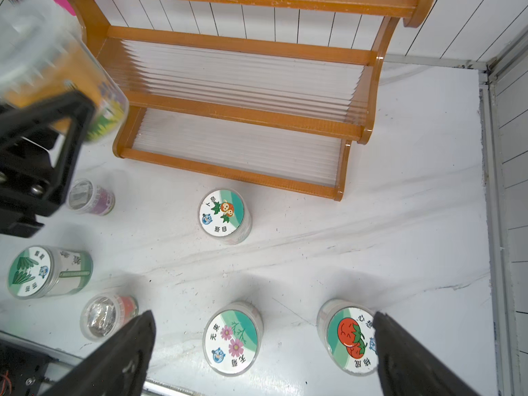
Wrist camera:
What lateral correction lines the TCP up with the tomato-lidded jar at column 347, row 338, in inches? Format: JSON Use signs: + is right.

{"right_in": 4.6}

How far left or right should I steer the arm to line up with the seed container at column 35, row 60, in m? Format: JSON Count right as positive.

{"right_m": -0.139}

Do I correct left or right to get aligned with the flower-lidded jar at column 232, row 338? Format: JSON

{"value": "left"}

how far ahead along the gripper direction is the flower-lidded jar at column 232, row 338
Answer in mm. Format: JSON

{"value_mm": 145}

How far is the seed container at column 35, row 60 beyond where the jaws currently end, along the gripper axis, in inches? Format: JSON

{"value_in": 3.7}

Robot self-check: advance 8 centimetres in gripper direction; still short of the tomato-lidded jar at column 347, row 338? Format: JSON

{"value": true}

